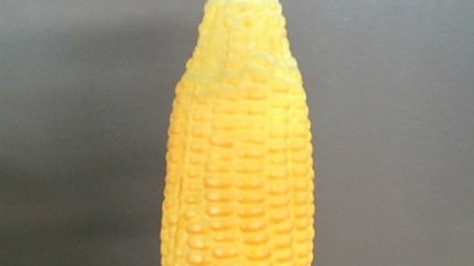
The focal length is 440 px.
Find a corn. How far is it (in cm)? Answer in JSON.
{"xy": [238, 208], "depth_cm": 11.8}
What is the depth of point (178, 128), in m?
0.125
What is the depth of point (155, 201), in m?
0.408
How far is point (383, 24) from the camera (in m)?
0.360
